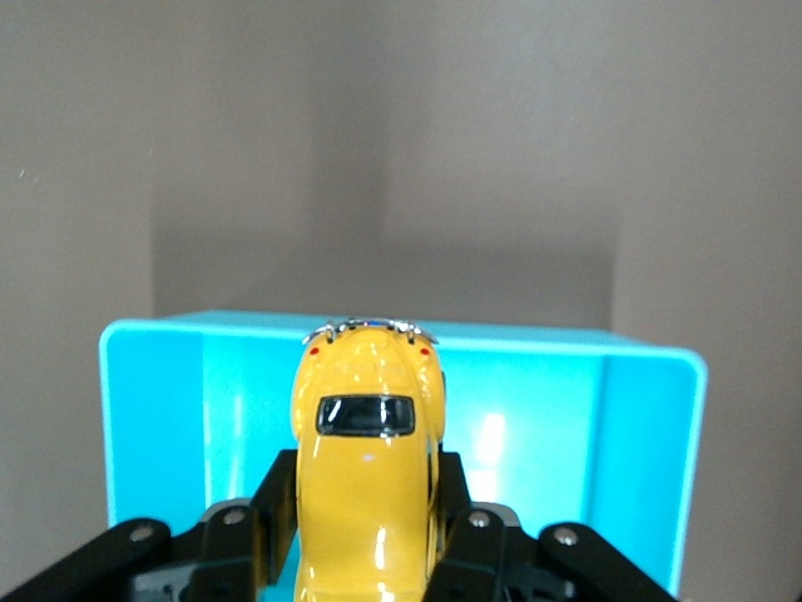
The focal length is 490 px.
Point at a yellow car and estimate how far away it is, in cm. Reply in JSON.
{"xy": [369, 395], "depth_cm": 13.5}
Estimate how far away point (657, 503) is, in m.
0.264
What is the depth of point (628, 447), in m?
0.296
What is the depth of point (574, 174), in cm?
32.7
